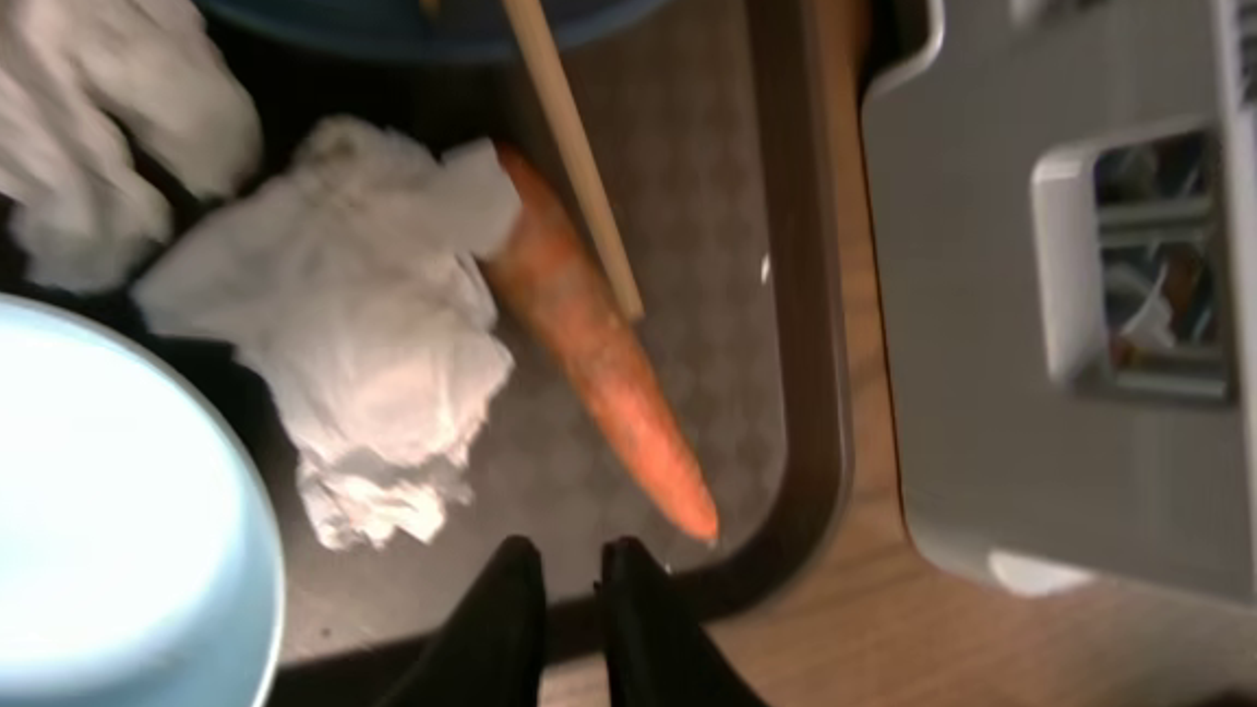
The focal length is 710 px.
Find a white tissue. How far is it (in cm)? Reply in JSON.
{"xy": [324, 276], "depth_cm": 15.4}
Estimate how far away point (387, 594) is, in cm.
19.2
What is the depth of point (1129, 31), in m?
0.159
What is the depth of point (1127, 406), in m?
0.170
